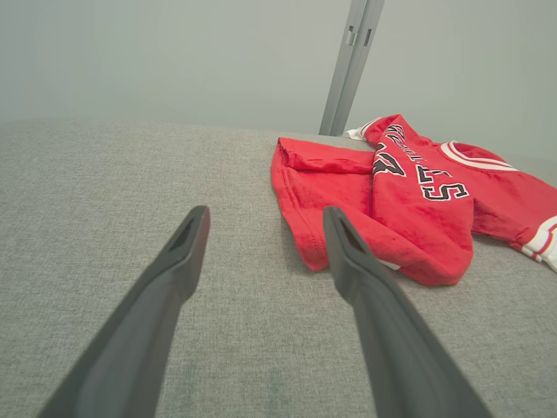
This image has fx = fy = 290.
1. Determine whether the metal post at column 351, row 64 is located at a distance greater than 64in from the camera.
Nope.
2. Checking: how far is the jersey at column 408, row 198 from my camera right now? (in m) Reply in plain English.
In camera coordinates, the jersey at column 408, row 198 has a depth of 0.265m.
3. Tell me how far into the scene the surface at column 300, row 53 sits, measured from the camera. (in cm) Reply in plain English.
The surface at column 300, row 53 appears at a camera distance of 63.2cm.
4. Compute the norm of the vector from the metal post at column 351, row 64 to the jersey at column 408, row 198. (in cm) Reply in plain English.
The Euclidean distance from the metal post at column 351, row 64 to the jersey at column 408, row 198 measures 52.1cm.
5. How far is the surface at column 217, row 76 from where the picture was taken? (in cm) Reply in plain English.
The depth of the surface at column 217, row 76 is 63.1cm.
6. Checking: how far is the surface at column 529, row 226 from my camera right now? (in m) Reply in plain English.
The depth of the surface at column 529, row 226 is 0.277m.
